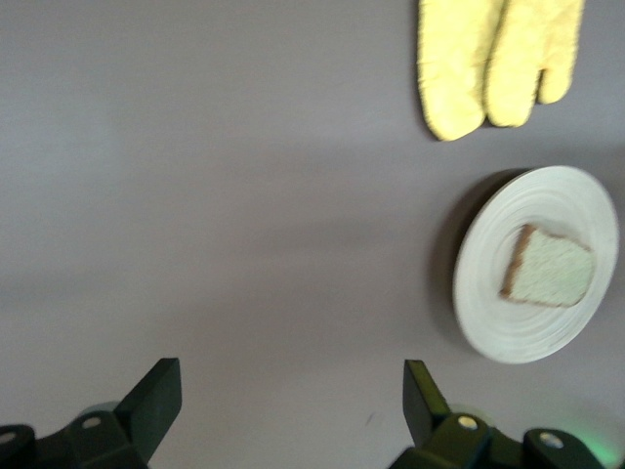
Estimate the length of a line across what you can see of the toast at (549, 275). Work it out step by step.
Physical size: about 11.2 cm
Edge pixels: (539, 304), (563, 237)
Apparent size = sqrt((563 - 539)^2 + (304 - 237)^2) = 71 px
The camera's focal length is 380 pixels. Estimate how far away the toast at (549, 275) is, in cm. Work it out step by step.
Depth = focal length * physical size / apparent size = 380 * 11.2 / 71 = 59.9 cm
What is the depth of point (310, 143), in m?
0.445
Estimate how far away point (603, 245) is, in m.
0.622
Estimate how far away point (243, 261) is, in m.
0.449
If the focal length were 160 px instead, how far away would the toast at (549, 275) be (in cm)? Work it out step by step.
Depth = focal length * physical size / apparent size = 160 * 11.2 / 71 = 25.2 cm
